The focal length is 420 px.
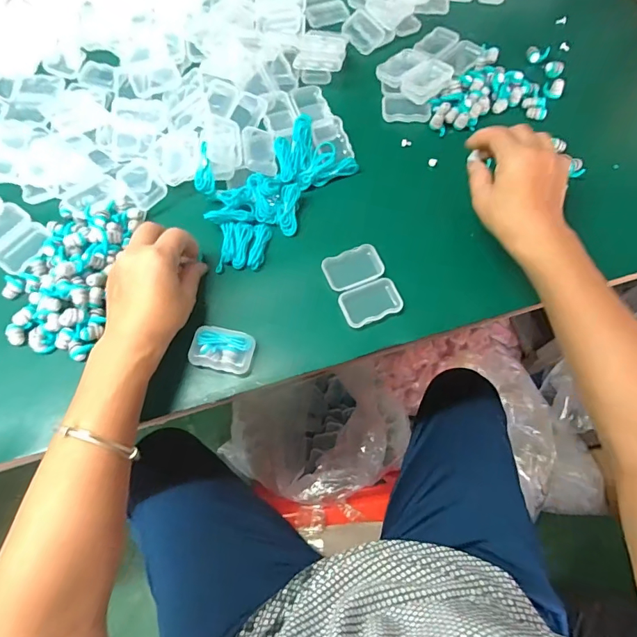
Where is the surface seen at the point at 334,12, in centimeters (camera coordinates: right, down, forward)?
(2.2, -40.5, 56.0)

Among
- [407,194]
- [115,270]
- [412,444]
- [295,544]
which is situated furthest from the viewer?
[412,444]

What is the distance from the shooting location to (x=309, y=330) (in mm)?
405

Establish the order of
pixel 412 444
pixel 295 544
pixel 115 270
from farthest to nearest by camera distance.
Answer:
pixel 412 444 → pixel 295 544 → pixel 115 270

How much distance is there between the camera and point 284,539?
1.706 ft

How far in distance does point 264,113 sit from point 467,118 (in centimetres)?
23.1

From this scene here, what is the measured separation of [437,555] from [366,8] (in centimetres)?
64.9

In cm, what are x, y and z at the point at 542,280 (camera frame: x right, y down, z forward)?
(18.7, -3.2, 35.3)

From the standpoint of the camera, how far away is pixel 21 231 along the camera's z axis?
1.432 feet

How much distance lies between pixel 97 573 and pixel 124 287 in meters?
0.20

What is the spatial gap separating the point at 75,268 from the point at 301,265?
211mm

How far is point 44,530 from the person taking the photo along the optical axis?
26.3 cm

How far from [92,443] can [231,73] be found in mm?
413

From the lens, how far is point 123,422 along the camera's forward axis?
0.31 meters

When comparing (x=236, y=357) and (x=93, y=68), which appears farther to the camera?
(x=93, y=68)

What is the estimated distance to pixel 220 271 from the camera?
42.1 centimetres

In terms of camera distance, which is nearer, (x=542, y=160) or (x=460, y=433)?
(x=542, y=160)

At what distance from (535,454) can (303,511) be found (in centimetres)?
51.3

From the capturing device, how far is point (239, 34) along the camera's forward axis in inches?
20.11

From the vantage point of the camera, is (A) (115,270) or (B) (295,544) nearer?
(A) (115,270)

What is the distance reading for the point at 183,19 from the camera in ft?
1.76

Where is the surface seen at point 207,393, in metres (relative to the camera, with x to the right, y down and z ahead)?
(-0.098, 0.066, 0.376)

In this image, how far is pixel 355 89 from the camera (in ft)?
1.71
